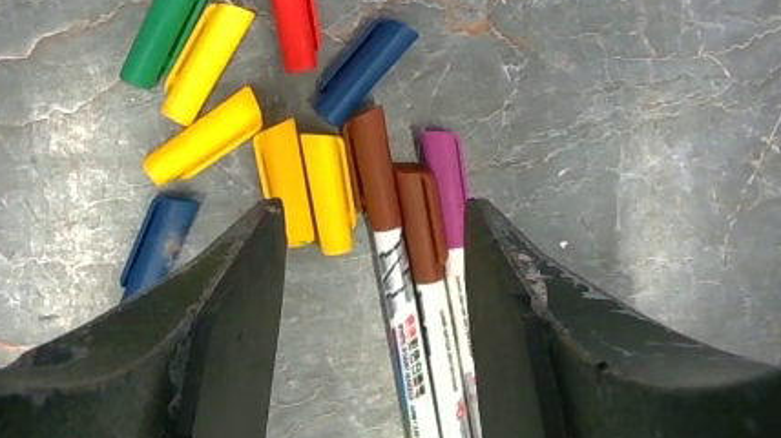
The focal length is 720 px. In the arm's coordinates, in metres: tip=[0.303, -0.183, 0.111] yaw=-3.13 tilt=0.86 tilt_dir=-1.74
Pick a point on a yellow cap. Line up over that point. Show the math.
Yellow cap: at (219, 31)
Spot straight below the gripper: (318, 171)
Offset right in the picture: about -0.030 m
Offset up in the picture: about 0.045 m
Picture right, in the arm's axes = (cos(yaw), sin(yaw)) = (cos(-3.13), sin(-3.13)) = (-1.000, -0.012)
Picture up, in the arm's axes = (-sin(yaw), cos(yaw)) = (0.012, -1.000)
Move = offset right * picture right + offset up * picture up = -0.030 * (-1.000, -0.012) + 0.045 * (0.012, -1.000) = (0.031, -0.045) m
New position = tip + move = (0.303, -0.183) + (0.031, -0.045) = (0.334, -0.228) m
Length of the move = sqrt(0.031^2 + (-0.045)^2) = 0.055 m
Lined up to begin with (within 0.02 m)? 0.055 >= 0.02, so no
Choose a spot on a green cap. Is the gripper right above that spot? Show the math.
Green cap: at (179, 0)
Spot straight below the gripper: (318, 171)
Offset right in the picture: about -0.043 m
Offset up in the picture: about 0.055 m
Picture right, in the arm's axes = (cos(yaw), sin(yaw)) = (cos(-3.13), sin(-3.13)) = (-1.000, -0.012)
Picture up, in the arm's axes = (-sin(yaw), cos(yaw)) = (0.012, -1.000)
Move = offset right * picture right + offset up * picture up = -0.043 * (-1.000, -0.012) + 0.055 * (0.012, -1.000) = (0.044, -0.054) m
New position = tip + move = (0.303, -0.183) + (0.044, -0.054) = (0.347, -0.237) m
Length of the move = sqrt(0.044^2 + (-0.054)^2) = 0.070 m
Lined up (within 0.02 m)? 0.070 >= 0.02, so no
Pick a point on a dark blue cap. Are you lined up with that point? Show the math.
Dark blue cap: at (172, 214)
Spot straight below the gripper: (318, 171)
Offset right in the picture: about -0.046 m
Offset up in the picture: about -0.012 m
Picture right, in the arm's axes = (cos(yaw), sin(yaw)) = (cos(-3.13), sin(-3.13)) = (-1.000, -0.012)
Picture up, in the arm's axes = (-sin(yaw), cos(yaw)) = (0.012, -1.000)
Move = offset right * picture right + offset up * picture up = -0.046 * (-1.000, -0.012) + (-0.012) * (0.012, -1.000) = (0.046, 0.013) m
New position = tip + move = (0.303, -0.183) + (0.046, 0.013) = (0.349, -0.170) m
Length of the move = sqrt(0.046^2 + 0.013^2) = 0.048 m
Lined up (within 0.02 m)? 0.048 >= 0.02, so no
